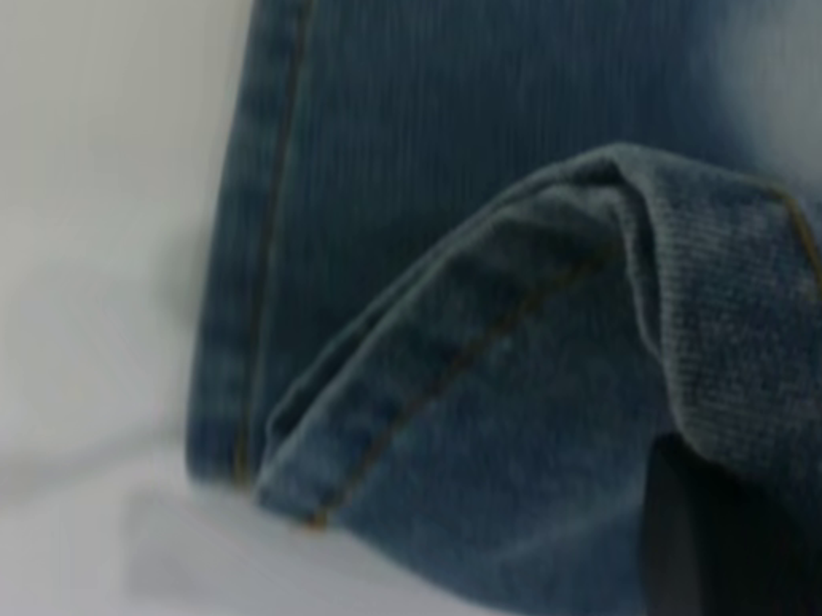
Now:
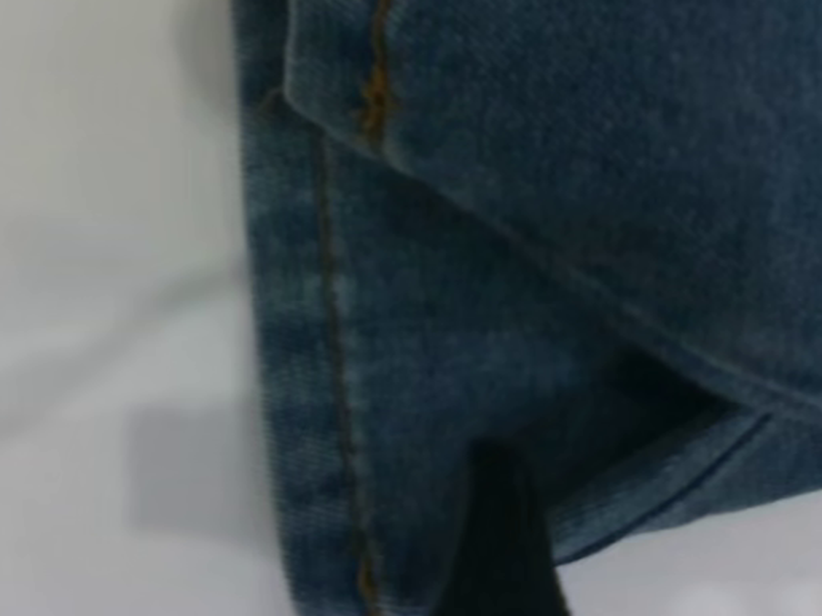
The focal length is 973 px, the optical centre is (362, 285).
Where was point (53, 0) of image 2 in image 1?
out of view
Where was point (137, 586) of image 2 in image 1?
[175, 357]
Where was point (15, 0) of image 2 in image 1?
out of view
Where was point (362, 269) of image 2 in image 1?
[372, 170]
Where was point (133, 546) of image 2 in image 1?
[178, 328]
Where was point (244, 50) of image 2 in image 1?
[321, 23]
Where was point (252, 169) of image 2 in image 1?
[312, 95]
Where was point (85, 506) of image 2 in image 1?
[151, 294]
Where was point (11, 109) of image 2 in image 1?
[163, 29]
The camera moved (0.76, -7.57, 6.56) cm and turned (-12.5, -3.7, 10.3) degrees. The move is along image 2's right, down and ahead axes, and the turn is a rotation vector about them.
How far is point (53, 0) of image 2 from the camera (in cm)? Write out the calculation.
Same point in image 1: out of view, so can't triangulate
Estimated depth ~ 15.6 cm
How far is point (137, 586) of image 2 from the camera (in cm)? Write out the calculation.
Same point in image 1: (175, 357)
Lens distortion: small
Corrected for the turn = (175, 357) rotated by (12.5, 3.7, -10.3) degrees = (235, 172)
Parallax in y = 172 - 586 = -414 px
Pixels from centre = 172 - 285 = -113 px
Depth = (focal length * move down - pixels from centre * move ahead) / parallax = (973 * (-7.57) - (-113) * 6.56) / (-414) = (-7365.61 - (-741.28)) / (-414) = -6624.33 / (-414) = 16.0 cm
